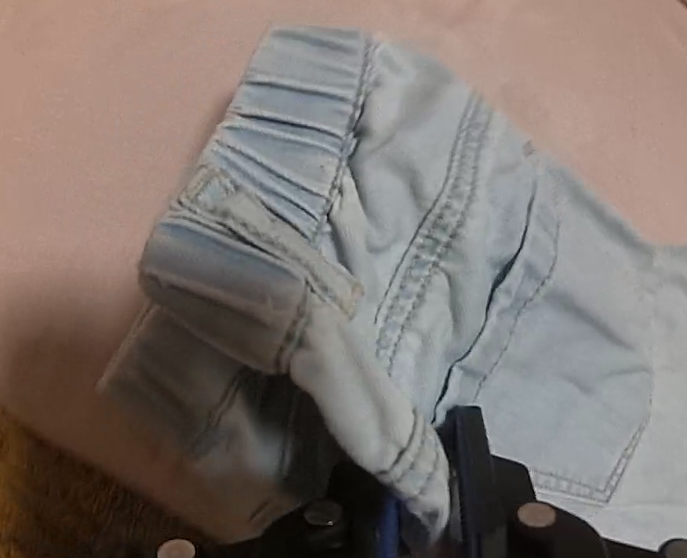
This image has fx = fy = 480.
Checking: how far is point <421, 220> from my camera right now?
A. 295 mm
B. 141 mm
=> B
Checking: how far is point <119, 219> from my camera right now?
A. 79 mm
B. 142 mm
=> B
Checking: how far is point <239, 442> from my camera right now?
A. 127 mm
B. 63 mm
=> A
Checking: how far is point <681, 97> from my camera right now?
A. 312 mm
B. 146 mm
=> A
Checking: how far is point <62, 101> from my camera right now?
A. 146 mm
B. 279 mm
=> A
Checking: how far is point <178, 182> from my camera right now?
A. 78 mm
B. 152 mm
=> B
